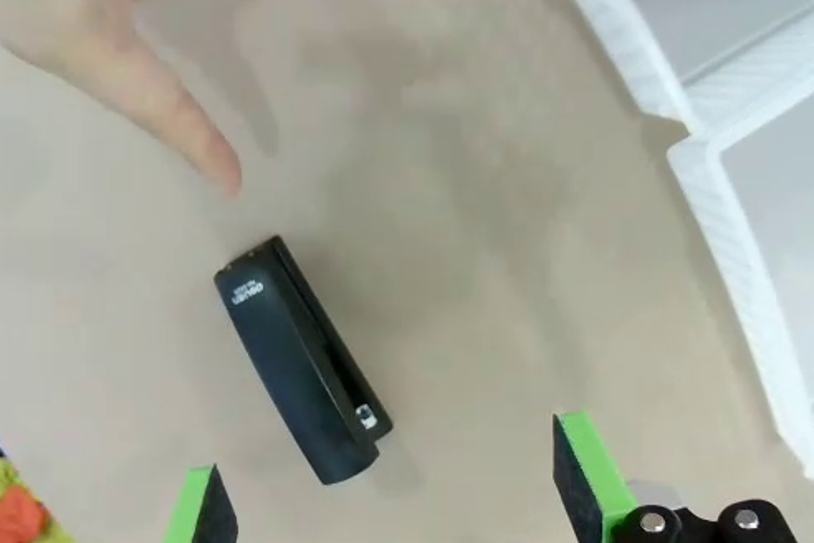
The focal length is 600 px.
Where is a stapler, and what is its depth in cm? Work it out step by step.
Pixel: (303, 361)
Opposite edges: (239, 257), (365, 467)
Size in the image = √((365 − 239)² + (467 − 257)²) = 245 px
True size ≈ 10.9 cm
Distance from the camera = focal length × true size / size in the image = 600 × 10.9 / 245 = 26.7 cm
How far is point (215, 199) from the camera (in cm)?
28.0
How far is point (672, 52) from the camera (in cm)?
27.2
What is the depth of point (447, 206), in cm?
28.5
